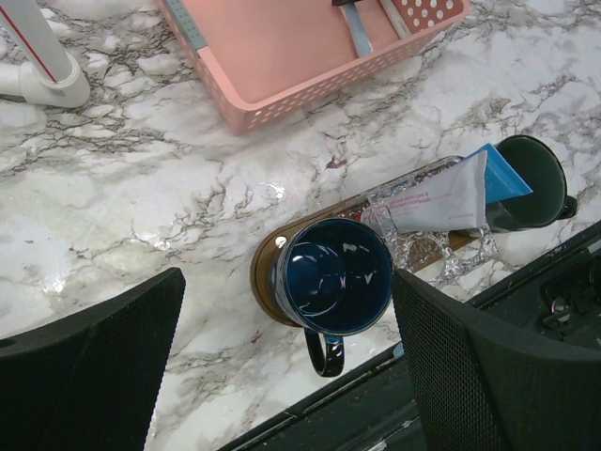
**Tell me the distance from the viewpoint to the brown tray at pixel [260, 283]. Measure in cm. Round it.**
34 centimeters

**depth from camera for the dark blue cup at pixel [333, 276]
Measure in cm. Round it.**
35 centimeters

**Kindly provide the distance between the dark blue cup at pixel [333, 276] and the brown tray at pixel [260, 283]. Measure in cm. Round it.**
7 centimeters

